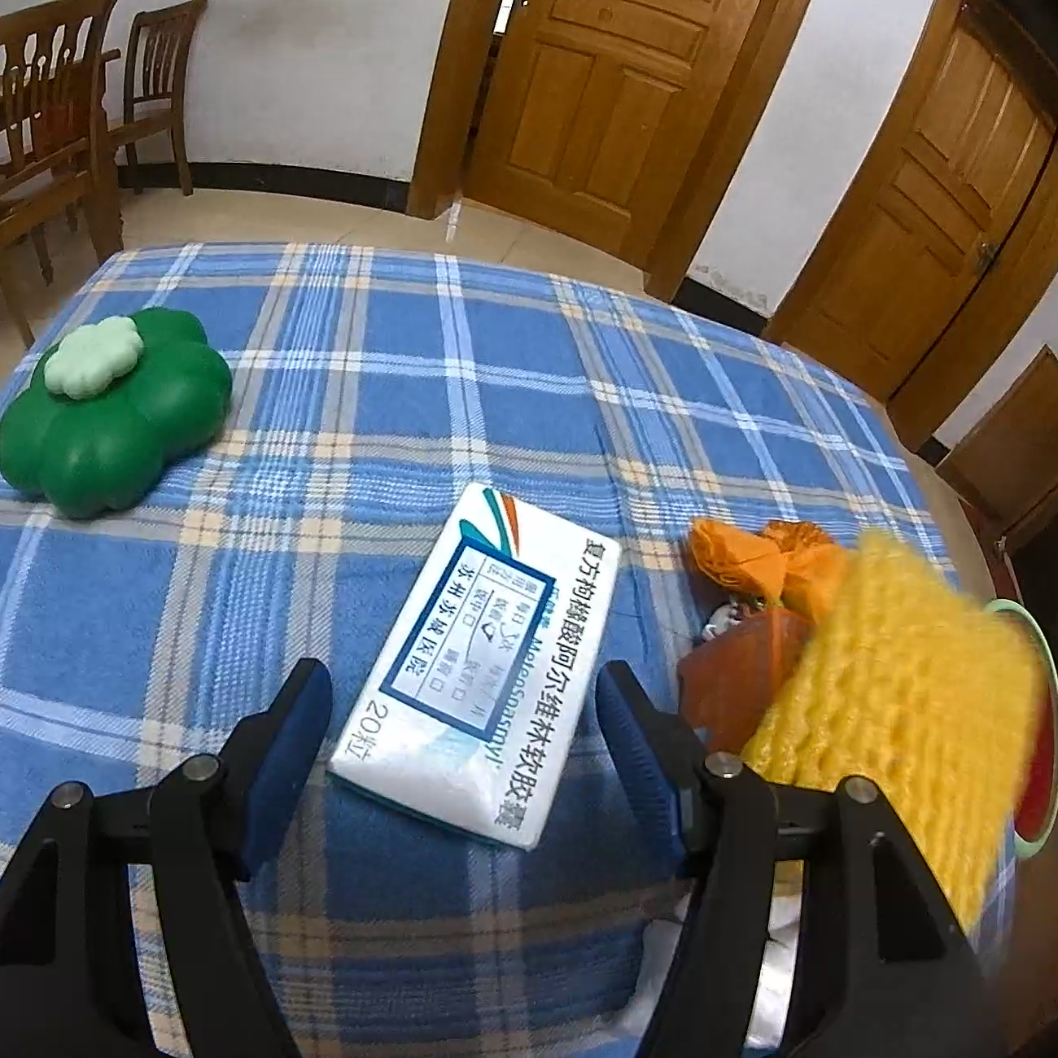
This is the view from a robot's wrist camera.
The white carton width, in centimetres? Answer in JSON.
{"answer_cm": 4.9}
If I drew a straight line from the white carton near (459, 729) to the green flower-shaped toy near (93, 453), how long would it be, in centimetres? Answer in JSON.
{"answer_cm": 13.2}
